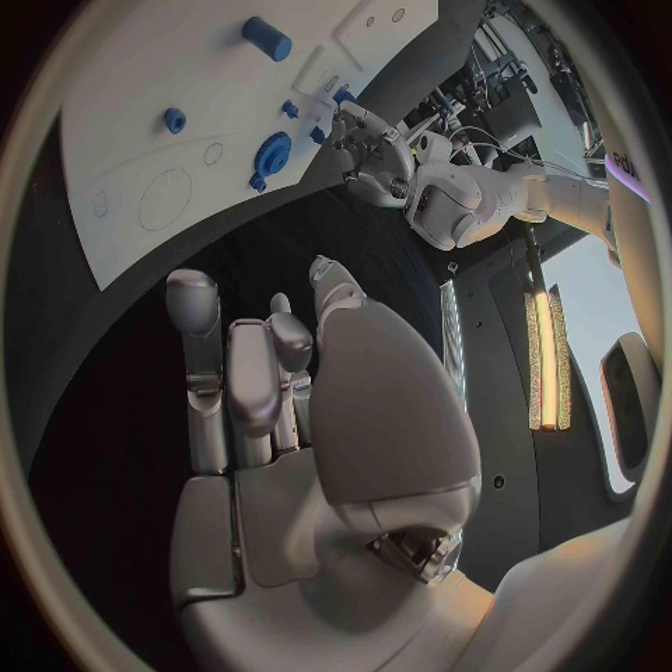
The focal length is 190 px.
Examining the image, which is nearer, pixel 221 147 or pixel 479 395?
pixel 221 147

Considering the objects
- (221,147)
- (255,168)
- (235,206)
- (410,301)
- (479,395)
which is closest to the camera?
(221,147)

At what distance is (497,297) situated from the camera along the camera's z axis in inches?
61.53

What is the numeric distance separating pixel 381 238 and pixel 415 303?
621 millimetres

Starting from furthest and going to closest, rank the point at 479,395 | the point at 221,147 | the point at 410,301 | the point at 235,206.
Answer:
1. the point at 410,301
2. the point at 479,395
3. the point at 235,206
4. the point at 221,147

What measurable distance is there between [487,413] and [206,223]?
172.6 cm

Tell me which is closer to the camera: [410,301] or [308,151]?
[308,151]

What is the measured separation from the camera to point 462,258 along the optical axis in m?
2.155

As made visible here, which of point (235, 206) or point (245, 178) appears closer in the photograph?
point (245, 178)

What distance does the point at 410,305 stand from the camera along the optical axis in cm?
173.0

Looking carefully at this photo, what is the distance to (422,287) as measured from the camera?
80.08 inches

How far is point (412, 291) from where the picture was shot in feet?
5.986

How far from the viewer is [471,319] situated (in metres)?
1.722

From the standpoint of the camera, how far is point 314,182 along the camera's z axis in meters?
0.461

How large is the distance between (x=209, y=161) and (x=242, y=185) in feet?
0.290

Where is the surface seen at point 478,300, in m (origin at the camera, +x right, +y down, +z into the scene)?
(1.701, -0.331, 1.779)

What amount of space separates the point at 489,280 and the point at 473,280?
0.753 feet

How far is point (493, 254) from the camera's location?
195.2 cm

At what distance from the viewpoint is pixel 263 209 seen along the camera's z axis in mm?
357

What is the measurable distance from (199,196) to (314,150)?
9.47 inches

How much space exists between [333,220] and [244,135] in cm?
119.5

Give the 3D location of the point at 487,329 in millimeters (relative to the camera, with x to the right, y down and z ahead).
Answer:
(1541, -49, 1476)

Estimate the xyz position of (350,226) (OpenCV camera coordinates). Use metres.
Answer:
(0.151, -0.686, 1.369)
